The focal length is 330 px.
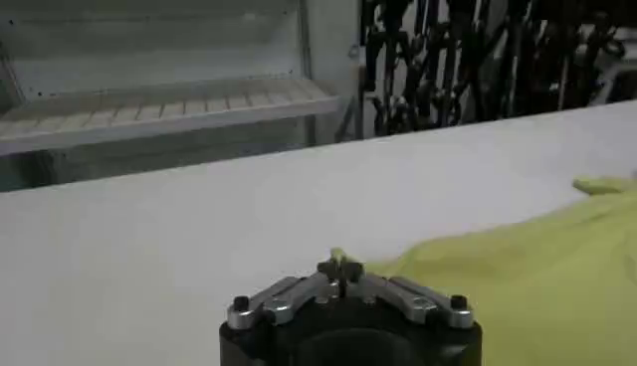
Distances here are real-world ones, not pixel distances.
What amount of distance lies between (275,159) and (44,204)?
10.26 inches

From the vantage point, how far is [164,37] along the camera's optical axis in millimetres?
1043

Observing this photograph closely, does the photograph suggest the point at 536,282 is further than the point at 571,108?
No

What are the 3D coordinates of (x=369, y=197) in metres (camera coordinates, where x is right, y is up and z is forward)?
(0.054, -0.011, 0.350)

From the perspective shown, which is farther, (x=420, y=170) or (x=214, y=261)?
(x=420, y=170)

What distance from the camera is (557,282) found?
23.6cm

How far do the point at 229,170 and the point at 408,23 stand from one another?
0.828 m

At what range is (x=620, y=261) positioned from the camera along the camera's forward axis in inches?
10.06

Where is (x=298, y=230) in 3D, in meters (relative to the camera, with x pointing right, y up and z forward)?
(-0.020, -0.039, 0.302)

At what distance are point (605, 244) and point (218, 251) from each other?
1.068 ft

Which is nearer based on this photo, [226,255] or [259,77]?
[226,255]

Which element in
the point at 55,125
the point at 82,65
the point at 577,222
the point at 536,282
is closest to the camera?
the point at 536,282

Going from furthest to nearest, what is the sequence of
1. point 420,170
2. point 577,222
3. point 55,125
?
1. point 55,125
2. point 420,170
3. point 577,222

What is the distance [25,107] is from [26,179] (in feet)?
0.848

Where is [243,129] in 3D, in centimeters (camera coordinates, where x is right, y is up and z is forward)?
(-28.4, 21.4, 122.6)

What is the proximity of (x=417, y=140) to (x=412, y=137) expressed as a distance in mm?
14

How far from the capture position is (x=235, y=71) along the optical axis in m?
1.156

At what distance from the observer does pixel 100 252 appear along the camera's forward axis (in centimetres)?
28.0

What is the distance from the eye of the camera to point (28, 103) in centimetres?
95.7

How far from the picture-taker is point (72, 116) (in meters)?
0.840

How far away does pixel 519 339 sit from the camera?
198 mm

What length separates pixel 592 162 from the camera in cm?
41.1

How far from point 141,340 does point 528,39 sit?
152.0 centimetres
